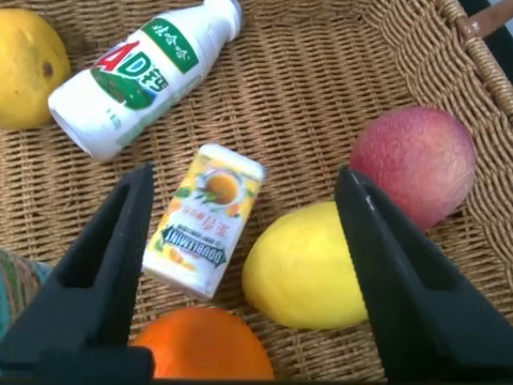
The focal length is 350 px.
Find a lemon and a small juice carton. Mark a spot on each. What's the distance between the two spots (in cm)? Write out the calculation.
Lemon: pixel (307, 266), depth ≈ 16.4 cm
Small juice carton: pixel (203, 218), depth ≈ 18.4 cm
Difference across the image ≈ 5.4 cm
Depth difference = 18.4 − 16.4 = 2.0 cm
Distance = √(difference across the image² + depth difference²) = √(5.4² + 2.0²) = 5.8 cm
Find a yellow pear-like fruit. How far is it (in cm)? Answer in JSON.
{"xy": [0, 64], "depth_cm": 19.2}
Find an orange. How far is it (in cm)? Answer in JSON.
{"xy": [193, 358], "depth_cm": 13.6}
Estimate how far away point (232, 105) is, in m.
0.261
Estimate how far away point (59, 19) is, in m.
0.241
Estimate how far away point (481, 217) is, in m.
0.234
